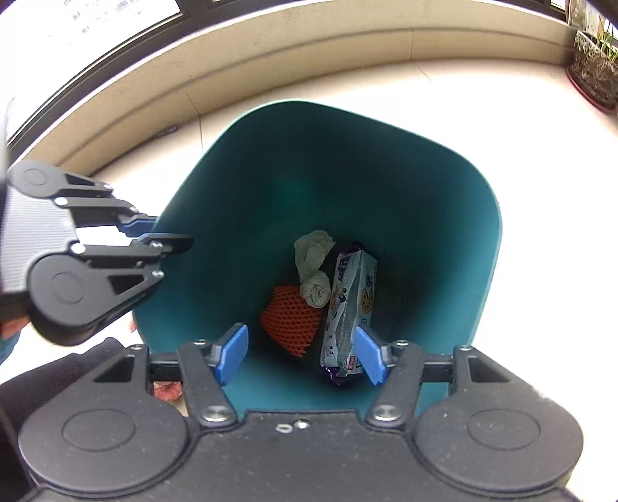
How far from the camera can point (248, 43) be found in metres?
0.555

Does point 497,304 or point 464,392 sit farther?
point 497,304

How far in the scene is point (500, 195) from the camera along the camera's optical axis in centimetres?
47.4

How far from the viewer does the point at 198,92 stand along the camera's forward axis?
641 millimetres

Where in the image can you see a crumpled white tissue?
(312, 263)

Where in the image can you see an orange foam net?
(290, 319)

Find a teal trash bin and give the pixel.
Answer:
[444, 201]

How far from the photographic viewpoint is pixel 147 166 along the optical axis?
2.079 feet

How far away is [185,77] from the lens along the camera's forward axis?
58.7 cm

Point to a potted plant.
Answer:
(595, 66)

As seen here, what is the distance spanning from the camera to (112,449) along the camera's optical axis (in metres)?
0.042

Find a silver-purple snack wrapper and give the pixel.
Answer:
(350, 305)

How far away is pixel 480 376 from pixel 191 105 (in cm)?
83.4

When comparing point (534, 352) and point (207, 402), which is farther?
point (534, 352)

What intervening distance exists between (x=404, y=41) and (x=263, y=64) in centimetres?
41.8

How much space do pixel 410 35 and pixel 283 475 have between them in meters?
0.960

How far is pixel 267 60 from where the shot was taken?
61.7 cm

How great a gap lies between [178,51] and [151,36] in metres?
0.087

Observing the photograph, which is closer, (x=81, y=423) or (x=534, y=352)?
(x=81, y=423)

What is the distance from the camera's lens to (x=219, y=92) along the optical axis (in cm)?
66.3

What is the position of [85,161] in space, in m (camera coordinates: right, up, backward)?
(-0.625, 0.324, -0.673)

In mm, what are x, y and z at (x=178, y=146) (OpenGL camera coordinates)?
(-283, 303, -636)
